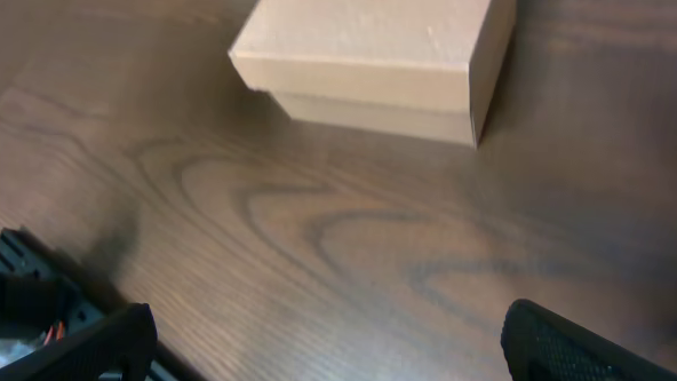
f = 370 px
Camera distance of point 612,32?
12.0 in
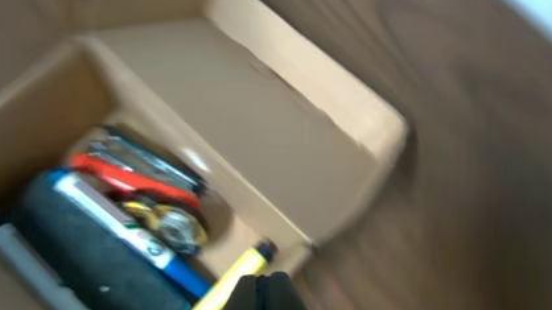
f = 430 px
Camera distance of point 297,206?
10.0 in
